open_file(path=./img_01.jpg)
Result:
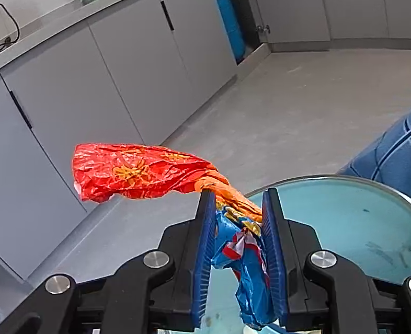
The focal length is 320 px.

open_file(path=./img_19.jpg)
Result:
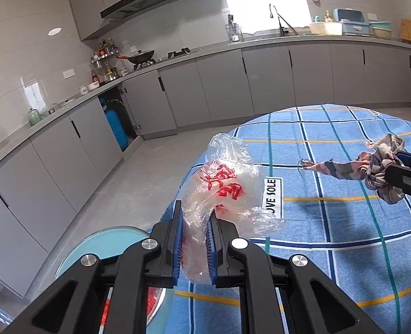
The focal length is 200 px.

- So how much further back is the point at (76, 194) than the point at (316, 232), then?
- 102.5 cm
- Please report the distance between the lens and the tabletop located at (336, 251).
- 17.9 cm
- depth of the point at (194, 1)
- 168.0 cm
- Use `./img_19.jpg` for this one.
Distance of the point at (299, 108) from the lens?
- 49.3 cm
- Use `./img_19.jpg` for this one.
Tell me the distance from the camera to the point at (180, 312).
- 18.0 cm
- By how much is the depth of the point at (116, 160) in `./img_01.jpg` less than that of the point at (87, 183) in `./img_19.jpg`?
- 120.7 cm
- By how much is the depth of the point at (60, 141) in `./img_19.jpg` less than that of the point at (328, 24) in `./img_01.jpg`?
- 63.0 cm
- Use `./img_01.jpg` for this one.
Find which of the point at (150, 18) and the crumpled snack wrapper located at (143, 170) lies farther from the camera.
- the point at (150, 18)
